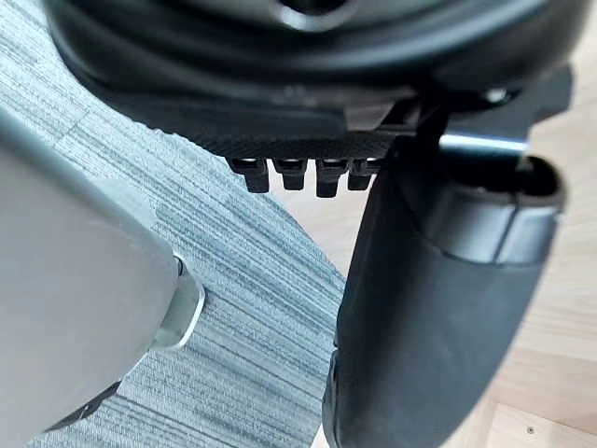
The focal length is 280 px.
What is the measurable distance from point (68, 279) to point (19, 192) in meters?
0.045

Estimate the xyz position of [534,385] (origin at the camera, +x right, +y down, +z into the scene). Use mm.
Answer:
(302, 200, 375)

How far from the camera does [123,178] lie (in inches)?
16.74

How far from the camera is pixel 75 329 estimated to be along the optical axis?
4.88 inches

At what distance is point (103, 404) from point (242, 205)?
13.91 inches

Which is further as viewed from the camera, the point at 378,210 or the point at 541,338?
the point at 541,338

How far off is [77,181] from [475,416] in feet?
2.341

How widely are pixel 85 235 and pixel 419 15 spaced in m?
0.129

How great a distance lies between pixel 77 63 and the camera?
4.6 cm

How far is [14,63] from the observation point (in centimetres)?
38.1

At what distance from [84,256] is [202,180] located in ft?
1.278

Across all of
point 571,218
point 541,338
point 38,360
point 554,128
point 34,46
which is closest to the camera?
point 38,360

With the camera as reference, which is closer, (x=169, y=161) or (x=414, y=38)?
(x=414, y=38)

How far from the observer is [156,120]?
0.055m

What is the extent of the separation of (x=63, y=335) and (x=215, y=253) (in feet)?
1.171

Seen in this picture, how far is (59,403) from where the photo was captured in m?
0.132

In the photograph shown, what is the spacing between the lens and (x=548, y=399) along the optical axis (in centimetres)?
38.1

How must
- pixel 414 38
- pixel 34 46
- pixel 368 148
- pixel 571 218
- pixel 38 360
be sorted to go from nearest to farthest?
pixel 414 38
pixel 368 148
pixel 38 360
pixel 571 218
pixel 34 46

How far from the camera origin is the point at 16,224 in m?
0.081

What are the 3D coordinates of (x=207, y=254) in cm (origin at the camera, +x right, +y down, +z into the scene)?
(-17.3, 2.8, 46.7)

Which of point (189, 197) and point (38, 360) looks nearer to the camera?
point (38, 360)

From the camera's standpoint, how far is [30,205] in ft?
0.272

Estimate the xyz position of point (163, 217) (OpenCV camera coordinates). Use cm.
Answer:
(-23.3, -3.3, 44.3)
